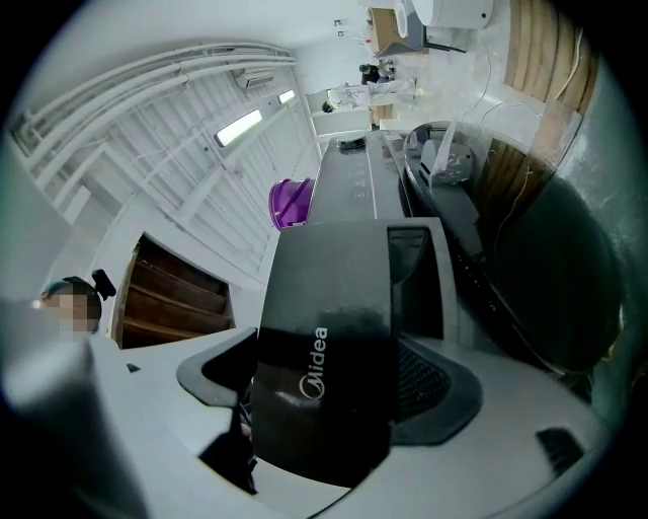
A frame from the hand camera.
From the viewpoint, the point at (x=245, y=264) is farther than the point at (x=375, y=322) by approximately 230 centimeters.
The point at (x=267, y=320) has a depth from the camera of 10 centimeters.
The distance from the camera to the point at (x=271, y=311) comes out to 11 centimeters.
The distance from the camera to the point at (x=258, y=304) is 177 centimeters.
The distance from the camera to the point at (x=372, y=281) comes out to 10 centimeters.
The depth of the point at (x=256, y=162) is 244 centimeters.
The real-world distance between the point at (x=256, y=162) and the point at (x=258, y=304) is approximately 249 centimeters.
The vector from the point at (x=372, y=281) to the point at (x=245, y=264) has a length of 265 centimeters.
